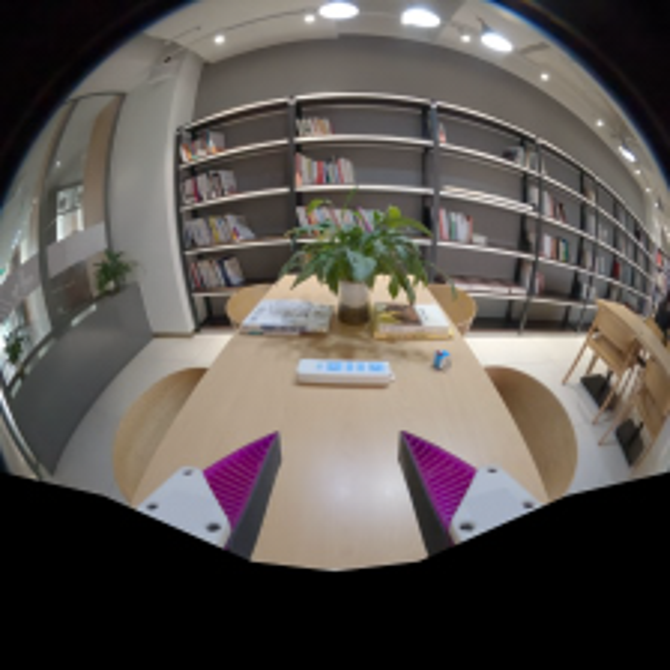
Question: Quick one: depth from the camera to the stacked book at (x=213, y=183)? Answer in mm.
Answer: 1751 mm

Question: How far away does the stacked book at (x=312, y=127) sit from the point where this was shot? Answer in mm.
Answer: 1544 mm

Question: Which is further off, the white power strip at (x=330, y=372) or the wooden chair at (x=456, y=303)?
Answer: the wooden chair

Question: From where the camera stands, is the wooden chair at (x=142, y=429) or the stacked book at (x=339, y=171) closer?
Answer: the wooden chair

